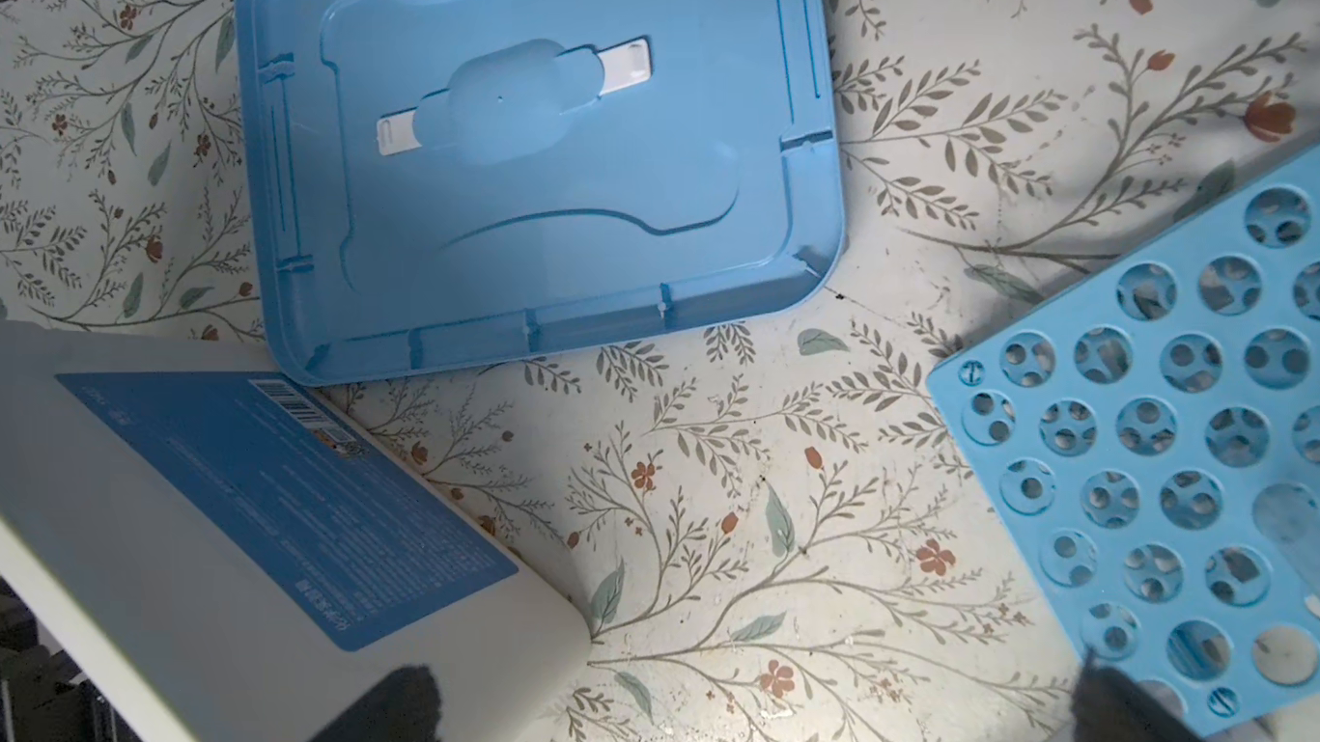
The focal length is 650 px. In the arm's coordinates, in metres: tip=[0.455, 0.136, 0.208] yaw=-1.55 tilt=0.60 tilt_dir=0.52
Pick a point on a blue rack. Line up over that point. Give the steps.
Blue rack: pixel (1317, 370)
Spot straight below the gripper: (888, 478)
Gap right in the image ≈ 0.129 m
Gap up in the image ≈ 0.044 m
Image right, in the arm's axes = (cos(yaw), sin(yaw)) = (cos(-1.55), sin(-1.55)) = (0.021, -1.000)
Image up, in the arm's axes = (-sin(yaw), cos(yaw)) = (1.000, 0.021)
Move = gap right · image right + gap up · image up = 0.129 · (0.021, -1.000) + 0.044 · (1.000, 0.021) = (0.047, -0.128) m
Target = tip + move = (0.455, 0.136) + (0.047, -0.128) = (0.502, 0.008) m
Length of the move = √(0.047² + (-0.128)²) = 0.136 m
Lined up to begin with (within 0.02 m)? 0.136 ≥ 0.02, so no
